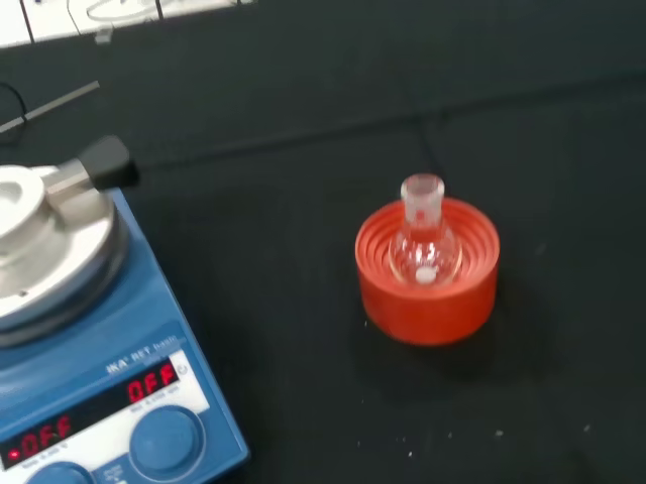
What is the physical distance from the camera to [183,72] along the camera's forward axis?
0.717 meters

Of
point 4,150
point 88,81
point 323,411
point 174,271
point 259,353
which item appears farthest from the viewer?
point 88,81

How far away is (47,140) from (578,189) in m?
0.518

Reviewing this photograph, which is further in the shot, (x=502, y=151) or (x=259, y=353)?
(x=502, y=151)

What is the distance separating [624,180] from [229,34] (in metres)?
0.494

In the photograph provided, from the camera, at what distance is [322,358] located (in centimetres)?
41.6

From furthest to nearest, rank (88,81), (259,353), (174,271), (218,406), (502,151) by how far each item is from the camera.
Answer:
(88,81) → (502,151) → (174,271) → (259,353) → (218,406)

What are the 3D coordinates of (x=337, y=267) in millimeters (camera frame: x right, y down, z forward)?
(9, 19, 472)

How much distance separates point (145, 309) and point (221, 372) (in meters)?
0.069

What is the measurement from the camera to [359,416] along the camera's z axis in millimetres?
382

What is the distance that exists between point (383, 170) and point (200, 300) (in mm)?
200

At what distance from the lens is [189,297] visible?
46.9cm

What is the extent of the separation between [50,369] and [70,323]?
30 millimetres

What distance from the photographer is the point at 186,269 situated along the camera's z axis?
1.608 ft

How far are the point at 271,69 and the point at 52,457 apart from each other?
0.485 metres

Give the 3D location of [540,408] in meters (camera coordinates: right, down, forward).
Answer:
(0.128, 0.100, 0.372)

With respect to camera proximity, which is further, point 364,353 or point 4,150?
point 4,150

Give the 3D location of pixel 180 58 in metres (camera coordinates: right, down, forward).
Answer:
(-0.173, -0.220, 0.739)

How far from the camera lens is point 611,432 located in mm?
356

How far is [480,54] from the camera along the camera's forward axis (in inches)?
26.15

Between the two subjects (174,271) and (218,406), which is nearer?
(218,406)

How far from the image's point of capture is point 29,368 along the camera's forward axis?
14.49 inches

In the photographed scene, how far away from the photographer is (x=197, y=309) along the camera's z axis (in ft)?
1.510
